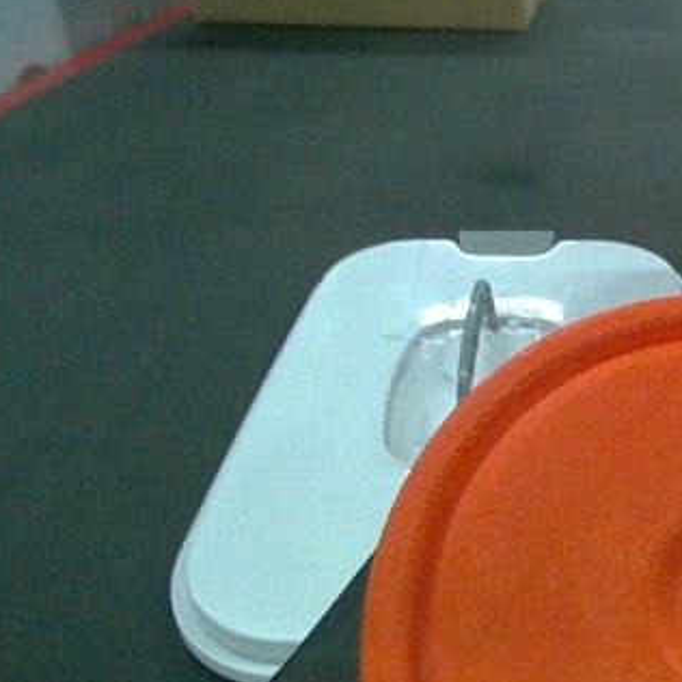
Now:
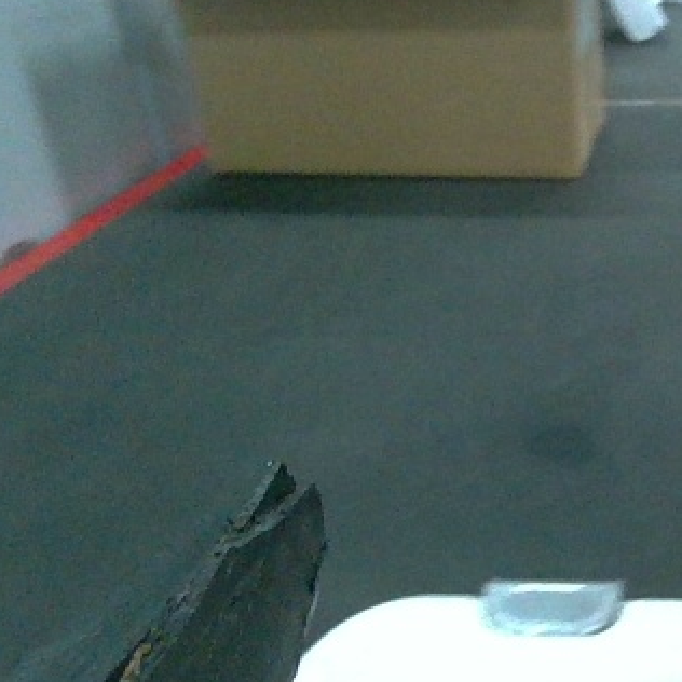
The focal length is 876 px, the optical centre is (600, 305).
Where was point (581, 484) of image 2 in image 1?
[527, 199]
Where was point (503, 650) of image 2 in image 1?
[473, 264]
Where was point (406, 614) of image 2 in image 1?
[402, 249]
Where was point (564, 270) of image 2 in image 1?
[512, 87]
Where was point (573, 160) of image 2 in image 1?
[519, 14]
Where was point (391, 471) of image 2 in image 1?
[381, 193]
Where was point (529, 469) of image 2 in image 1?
[487, 192]
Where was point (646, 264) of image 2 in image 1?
[580, 84]
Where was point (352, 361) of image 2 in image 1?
[342, 136]
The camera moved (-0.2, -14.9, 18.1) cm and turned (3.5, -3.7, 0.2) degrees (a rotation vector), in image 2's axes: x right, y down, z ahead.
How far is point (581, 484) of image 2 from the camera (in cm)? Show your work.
In image 1: (527, 199)
Lens distortion: small
Corrected for the turn = (527, 199) rotated by (-3.5, 3.7, -0.2) degrees = (584, 253)
Disparity in y = 253 - 484 = -231 px
Pixels from centre = 253 - 305 = -52 px
Depth = (focal length * move down - pixels from centre * move ahead) / disparity = (876 * (-14.9) - (-52) * 18.1) / (-231) = (-13052.4 - (-941.2)) / (-231) = -12111.2 / (-231) = 52.4 cm
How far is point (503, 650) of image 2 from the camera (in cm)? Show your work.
In image 1: (473, 264)
Lens distortion: small
Corrected for the turn = (473, 264) rotated by (-3.5, 3.7, -0.2) degrees = (530, 318)
Disparity in y = 318 - 650 = -332 px
Pixels from centre = 318 - 305 = 13 px
Depth = (focal length * move down - pixels from centre * move ahead) / disparity = (876 * (-14.9) - 13 * 18.1) / (-332) = (-13052.4 - 235.3) / (-332) = -13287.7 / (-332) = 40.0 cm
